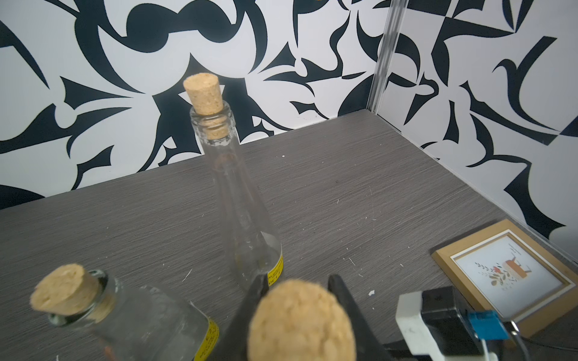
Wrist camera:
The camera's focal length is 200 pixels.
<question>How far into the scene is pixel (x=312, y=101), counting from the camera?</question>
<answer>69.3 centimeters</answer>
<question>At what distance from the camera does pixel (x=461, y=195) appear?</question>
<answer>49.7 centimeters</answer>
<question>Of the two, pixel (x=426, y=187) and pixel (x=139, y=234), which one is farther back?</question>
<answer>Pixel (x=426, y=187)</answer>
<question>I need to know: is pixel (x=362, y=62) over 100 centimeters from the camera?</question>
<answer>No</answer>
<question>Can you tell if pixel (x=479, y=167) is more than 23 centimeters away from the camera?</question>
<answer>Yes</answer>
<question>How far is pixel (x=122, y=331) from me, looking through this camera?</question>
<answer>14.1 centimeters</answer>
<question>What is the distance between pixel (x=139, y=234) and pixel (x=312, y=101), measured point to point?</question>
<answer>58.8 centimeters</answer>
